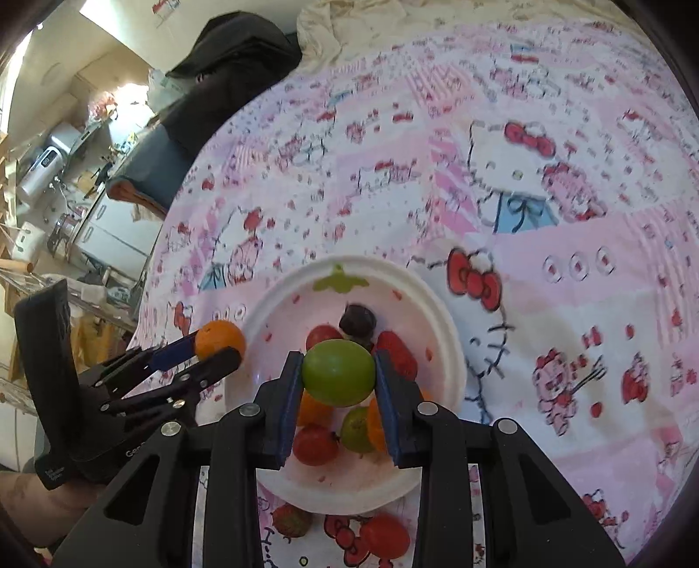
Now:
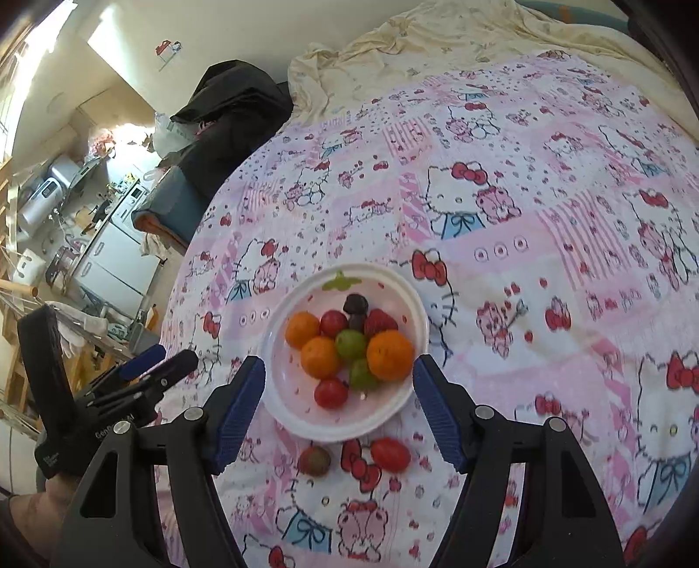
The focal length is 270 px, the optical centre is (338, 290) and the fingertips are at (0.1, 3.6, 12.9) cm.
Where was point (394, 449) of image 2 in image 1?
[391, 531]
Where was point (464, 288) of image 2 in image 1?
[524, 322]
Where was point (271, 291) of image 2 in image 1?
[248, 282]
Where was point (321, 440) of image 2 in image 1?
[299, 506]
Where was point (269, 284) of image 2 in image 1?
[246, 272]
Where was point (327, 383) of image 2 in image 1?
[310, 431]
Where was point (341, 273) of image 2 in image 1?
[341, 268]
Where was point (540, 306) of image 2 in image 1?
[619, 366]
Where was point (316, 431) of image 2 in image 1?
[293, 491]
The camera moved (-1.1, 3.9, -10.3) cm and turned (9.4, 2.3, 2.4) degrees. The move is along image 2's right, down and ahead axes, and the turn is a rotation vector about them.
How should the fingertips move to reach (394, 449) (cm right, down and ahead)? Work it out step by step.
Same point in image 1: (391, 531)
Lens distortion: too large to triangulate
Estimated depth ≈ 19.1 cm
Right of the camera ≈ 4.6 cm
Down from the camera ≈ 13.1 cm
Offset = (right, down, depth) - fingertips = (4.6, 13.1, 19.1) - (0.1, 3.6, 12.9) = (4.5, 9.5, 6.2) cm
Would the fingertips close on that exact spot? no
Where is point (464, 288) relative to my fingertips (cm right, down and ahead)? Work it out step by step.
Same point in image 1: (524, 322)
Lens distortion: noticeable, but triangulation still works here
With the camera's turn undone = (524, 322) rotated by (-9.4, -2.3, -2.4) degrees = (516, 359)
Disparity in y = 359 - 288 = 71 px
Pixels from centre = 359 - 290 = 69 px
Depth = (focal length * move down - pixels from centre * move ahead) / disparity = (270 * 3.9 - 69 * (-10.3)) / 71 = (1053 - (-710.7)) / 71 = 1763.7 / 71 = 24.8 cm
Right of the camera ≈ 12.5 cm
Down from the camera ≈ -0.2 cm
Offset = (right, down, depth) - fingertips = (12.5, -0.2, 24.8) - (0.1, 3.6, 12.9) = (12.4, -3.8, 11.9) cm
Would the fingertips close on that exact spot? no
